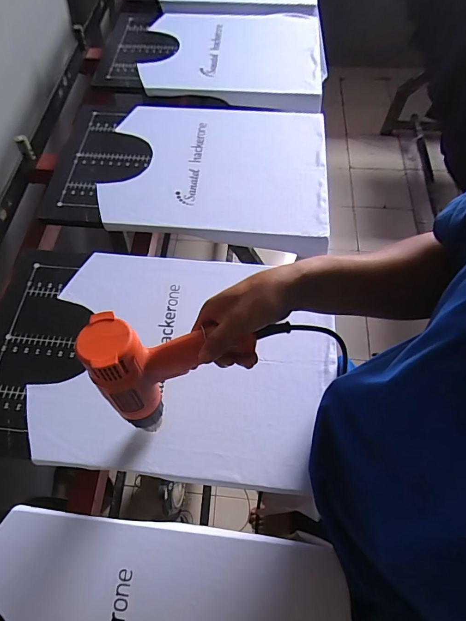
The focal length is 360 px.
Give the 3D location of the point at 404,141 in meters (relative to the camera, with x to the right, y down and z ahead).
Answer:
(1.014, -0.989, 2.540)

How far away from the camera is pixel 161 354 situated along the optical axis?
1.260ft

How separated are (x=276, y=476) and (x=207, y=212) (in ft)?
1.778

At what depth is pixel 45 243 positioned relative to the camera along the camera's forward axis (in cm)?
90.0

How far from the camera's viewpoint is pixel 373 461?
33.7 cm

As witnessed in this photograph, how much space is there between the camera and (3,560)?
404mm

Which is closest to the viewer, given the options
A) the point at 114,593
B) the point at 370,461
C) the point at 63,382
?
the point at 370,461

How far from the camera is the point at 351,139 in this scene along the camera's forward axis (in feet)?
8.694

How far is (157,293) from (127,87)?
27.71 inches

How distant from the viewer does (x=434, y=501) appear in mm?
275

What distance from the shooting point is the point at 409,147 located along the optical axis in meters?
2.523

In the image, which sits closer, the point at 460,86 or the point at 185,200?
the point at 185,200

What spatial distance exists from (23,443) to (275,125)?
900 mm

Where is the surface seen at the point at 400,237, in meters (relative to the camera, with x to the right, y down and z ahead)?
(0.901, -0.371, 2.213)

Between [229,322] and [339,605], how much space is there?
1.246 feet

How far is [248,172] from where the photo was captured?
2.886 feet

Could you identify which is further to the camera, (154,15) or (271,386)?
(154,15)

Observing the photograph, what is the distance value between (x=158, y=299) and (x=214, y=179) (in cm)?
34.5

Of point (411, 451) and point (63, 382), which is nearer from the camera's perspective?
point (411, 451)

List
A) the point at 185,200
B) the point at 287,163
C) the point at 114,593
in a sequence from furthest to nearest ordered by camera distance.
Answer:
1. the point at 287,163
2. the point at 185,200
3. the point at 114,593

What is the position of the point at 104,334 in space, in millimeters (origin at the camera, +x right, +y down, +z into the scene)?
(-132, 27, 353)

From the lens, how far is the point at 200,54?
1.168m

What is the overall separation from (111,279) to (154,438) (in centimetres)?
31.8
